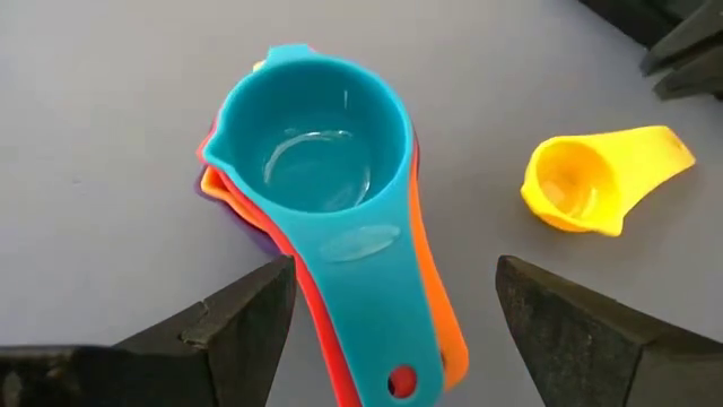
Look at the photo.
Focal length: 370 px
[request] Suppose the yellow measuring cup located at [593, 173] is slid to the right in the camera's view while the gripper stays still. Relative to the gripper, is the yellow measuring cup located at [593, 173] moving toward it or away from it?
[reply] away from it
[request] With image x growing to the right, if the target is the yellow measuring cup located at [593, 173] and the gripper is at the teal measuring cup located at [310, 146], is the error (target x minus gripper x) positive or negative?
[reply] positive
